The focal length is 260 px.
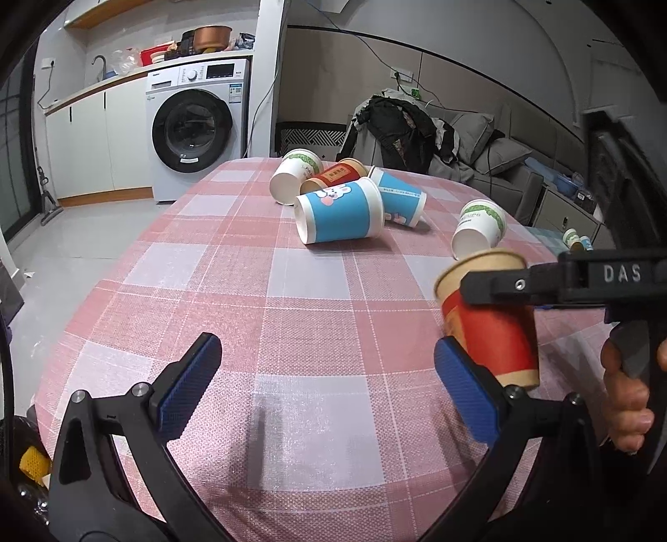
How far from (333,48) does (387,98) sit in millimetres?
786

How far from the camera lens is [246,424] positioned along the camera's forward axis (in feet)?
0.398

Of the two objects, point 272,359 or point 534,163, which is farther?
point 534,163

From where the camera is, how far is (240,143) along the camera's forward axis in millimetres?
1241

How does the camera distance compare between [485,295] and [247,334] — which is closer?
[485,295]

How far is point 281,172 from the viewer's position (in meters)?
0.339

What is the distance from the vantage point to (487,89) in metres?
1.600

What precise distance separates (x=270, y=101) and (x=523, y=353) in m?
1.465

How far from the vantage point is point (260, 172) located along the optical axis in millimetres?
495

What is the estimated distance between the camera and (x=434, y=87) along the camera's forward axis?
1610 millimetres

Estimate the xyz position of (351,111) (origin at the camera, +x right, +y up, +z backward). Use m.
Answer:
(0.188, 1.138, -1.713)

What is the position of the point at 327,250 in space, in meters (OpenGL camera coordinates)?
(0.000, 0.012, -0.282)

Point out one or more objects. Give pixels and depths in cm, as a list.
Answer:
- washing machine (194, 125): 123.7 cm
- checked tablecloth (259, 267): 24.4 cm

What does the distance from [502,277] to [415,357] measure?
9.1cm

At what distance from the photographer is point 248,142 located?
128.3 cm

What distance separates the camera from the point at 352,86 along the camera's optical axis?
1.595 metres

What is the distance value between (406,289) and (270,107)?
4.401ft

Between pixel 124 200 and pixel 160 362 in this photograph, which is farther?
pixel 124 200
